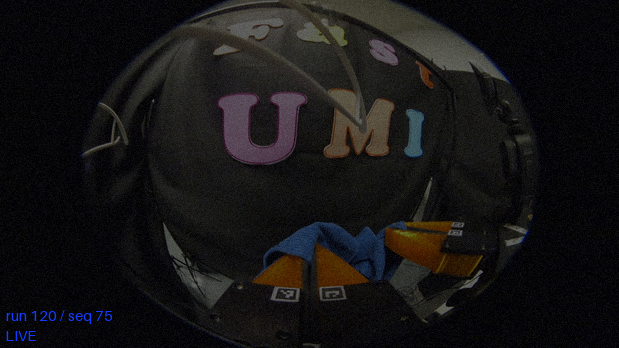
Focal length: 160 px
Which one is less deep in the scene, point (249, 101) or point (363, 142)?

point (249, 101)

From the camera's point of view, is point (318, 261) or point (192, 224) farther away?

point (192, 224)

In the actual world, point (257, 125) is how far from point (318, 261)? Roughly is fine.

48 cm

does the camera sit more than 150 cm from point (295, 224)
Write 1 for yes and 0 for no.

0

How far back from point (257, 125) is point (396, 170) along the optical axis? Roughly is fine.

19 cm

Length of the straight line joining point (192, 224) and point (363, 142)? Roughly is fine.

80 cm

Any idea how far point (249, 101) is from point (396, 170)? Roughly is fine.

70 cm

